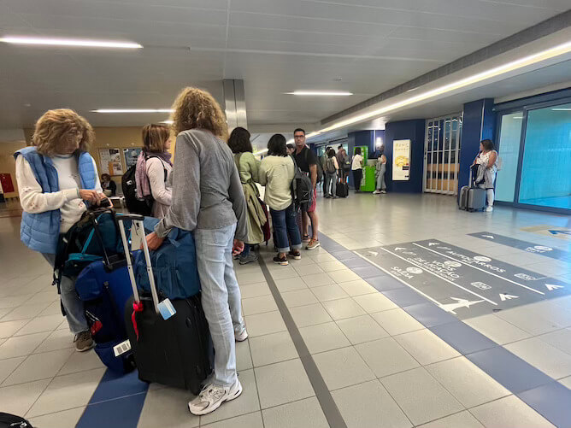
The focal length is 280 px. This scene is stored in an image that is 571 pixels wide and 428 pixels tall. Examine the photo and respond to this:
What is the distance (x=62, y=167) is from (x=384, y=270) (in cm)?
315

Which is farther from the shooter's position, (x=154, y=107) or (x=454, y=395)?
(x=154, y=107)

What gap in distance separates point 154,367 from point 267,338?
807 millimetres

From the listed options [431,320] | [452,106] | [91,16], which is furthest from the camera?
[452,106]

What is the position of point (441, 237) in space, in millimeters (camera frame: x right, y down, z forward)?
(2497, 383, 4520)

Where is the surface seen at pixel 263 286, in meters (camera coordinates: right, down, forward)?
(-0.23, 0.78, 3.02)

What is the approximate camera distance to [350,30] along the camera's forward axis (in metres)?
3.80

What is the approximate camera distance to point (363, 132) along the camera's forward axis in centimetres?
1234

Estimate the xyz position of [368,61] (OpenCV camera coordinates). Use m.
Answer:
(1.47, -2.70, 4.98)

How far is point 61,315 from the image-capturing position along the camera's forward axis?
2576mm

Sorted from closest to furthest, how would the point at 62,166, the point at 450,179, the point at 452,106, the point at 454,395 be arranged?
the point at 454,395, the point at 62,166, the point at 452,106, the point at 450,179

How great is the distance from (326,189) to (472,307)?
26.1 feet

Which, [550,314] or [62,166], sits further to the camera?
[550,314]

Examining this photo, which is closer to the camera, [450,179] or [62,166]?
[62,166]

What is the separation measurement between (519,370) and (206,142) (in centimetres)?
223

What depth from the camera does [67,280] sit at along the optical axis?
1.86m

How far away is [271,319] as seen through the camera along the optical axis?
2377 millimetres

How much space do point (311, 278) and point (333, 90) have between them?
5614 mm

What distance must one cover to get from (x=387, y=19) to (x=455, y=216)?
4358mm

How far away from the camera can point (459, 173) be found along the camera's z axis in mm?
7816

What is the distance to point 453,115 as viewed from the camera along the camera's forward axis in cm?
915

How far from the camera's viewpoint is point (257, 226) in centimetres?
351

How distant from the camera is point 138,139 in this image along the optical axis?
10.4 meters
